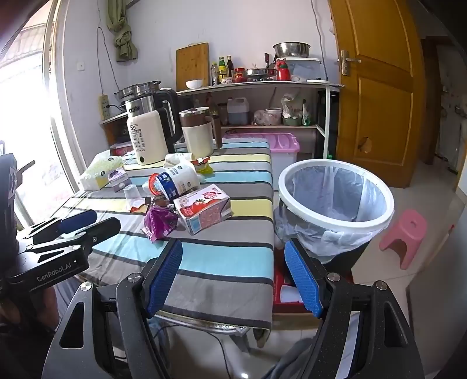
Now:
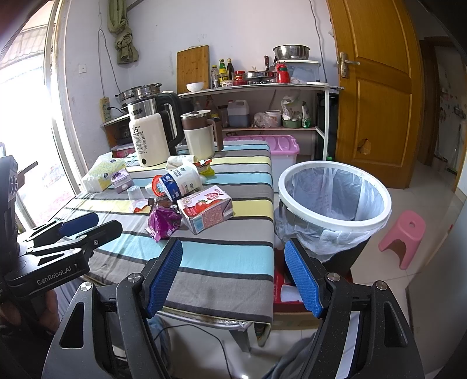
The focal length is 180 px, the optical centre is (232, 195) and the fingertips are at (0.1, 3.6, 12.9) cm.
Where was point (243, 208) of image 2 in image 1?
[241, 207]
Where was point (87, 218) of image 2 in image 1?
[86, 216]
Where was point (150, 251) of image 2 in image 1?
[145, 252]
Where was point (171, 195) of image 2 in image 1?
[168, 194]
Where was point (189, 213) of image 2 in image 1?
[186, 213]
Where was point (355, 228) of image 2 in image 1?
[357, 229]
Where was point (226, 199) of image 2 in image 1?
[224, 198]
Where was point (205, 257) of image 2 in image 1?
[202, 259]
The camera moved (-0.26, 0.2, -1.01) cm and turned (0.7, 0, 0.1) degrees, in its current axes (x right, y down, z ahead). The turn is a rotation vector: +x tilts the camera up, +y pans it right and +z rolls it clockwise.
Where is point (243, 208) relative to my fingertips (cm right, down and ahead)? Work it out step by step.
Same point in image 1: (241, 207)
Lens distortion: small
With the camera's turn undone = (241, 207) rotated by (-0.7, 0, -0.1) degrees = (241, 209)
Disparity in x = 241 - 243 = -2 px, too small to triangulate
Estimated depth: about 29.8 cm
Right of the camera: about 1.8 cm
Down from the camera: about 2.0 cm
Offset = (right, down, depth) - fingertips = (1.8, 2.0, 29.8) - (0.1, 3.6, 12.9) = (1.7, -1.6, 16.9) cm
Is that point where the fingertips would close? no
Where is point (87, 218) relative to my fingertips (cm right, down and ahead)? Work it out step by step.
Same point in image 1: (86, 216)
Lens distortion: too large to triangulate
Estimated depth: about 16.9 cm
Right of the camera: about -18.0 cm
Down from the camera: about 2.8 cm
Offset = (right, down, depth) - fingertips = (-18.0, 2.8, 16.9) - (0.1, 3.6, 12.9) = (-18.1, -0.8, 4.0) cm
Is that point where the fingertips would close? no
